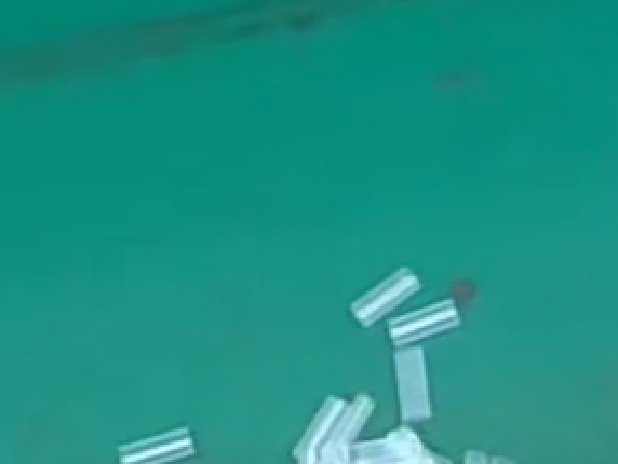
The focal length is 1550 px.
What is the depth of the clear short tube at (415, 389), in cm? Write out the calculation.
Edges: (407, 345), (417, 424)
True size ≈ 2.3 cm
Apparent size = √((417 - 407)² + (424 - 345)²) = 80 px
Distance = focal length · true size / apparent size = 1550 · 2.3 / 80 = 44.6 cm
